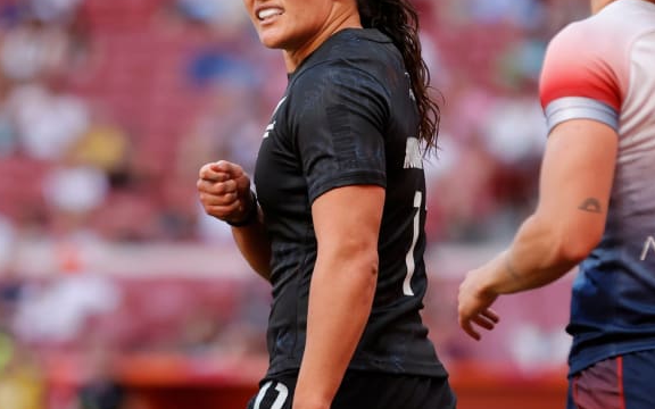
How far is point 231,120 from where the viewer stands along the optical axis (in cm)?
2851

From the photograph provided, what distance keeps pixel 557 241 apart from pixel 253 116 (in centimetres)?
2233

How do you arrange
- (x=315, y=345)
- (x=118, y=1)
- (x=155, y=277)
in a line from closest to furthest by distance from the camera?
(x=315, y=345), (x=155, y=277), (x=118, y=1)

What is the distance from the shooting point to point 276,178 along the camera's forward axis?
659 cm

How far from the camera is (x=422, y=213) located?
6743 mm

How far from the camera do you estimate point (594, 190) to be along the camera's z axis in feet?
20.1

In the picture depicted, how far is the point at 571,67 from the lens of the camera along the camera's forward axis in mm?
6282

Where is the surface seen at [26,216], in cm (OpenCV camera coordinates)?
(-284, 11, 2915)

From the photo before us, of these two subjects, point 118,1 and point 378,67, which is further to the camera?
point 118,1

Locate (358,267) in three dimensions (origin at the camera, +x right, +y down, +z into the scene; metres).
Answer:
(0.06, 0.13, 6.16)

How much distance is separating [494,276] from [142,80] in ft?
82.9

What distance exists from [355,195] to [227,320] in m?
18.4

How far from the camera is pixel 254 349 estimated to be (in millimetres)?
22311

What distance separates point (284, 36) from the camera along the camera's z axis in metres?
6.78

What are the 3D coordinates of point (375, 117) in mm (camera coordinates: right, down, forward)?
(100, -181, 6392)

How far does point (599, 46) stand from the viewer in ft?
20.8

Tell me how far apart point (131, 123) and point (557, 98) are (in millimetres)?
24452

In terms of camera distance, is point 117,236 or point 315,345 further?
point 117,236

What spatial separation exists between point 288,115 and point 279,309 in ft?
1.38

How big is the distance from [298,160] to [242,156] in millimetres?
20766

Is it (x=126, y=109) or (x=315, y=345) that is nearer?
(x=315, y=345)

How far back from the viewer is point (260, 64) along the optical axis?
30217 mm

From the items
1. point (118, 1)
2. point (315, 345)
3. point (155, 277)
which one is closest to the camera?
point (315, 345)
